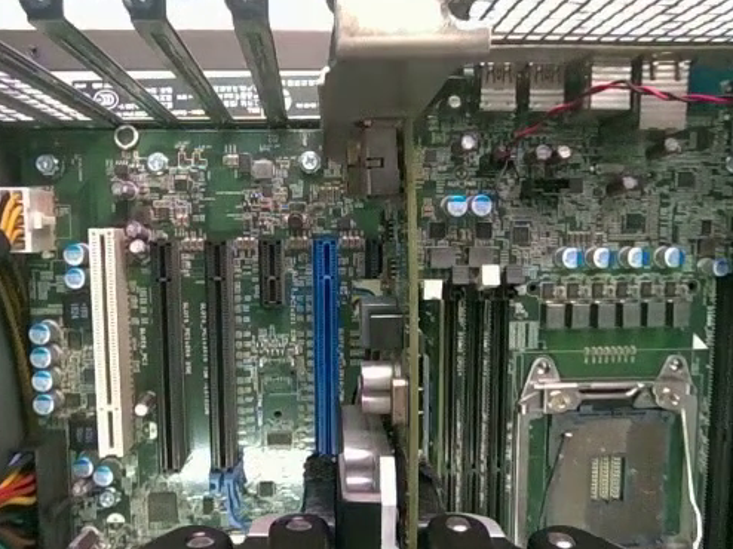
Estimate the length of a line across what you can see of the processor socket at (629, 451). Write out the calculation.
Real size ≈ 7.8 cm
Endpoints: (514, 453), (697, 451)
Size in the image = √((697 − 514)² + (453 − 451)²) = 183 px
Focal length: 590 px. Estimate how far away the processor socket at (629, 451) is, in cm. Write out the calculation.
Depth = focal length × real size ÷ size in the image = 590 × 7.8 ÷ 183 = 25.1 cm
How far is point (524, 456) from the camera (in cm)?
23.7
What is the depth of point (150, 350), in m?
0.228
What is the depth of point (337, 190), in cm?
22.7
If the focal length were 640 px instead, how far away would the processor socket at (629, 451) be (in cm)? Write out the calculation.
Depth = focal length × real size ÷ size in the image = 640 × 7.8 ÷ 183 = 27.3 cm
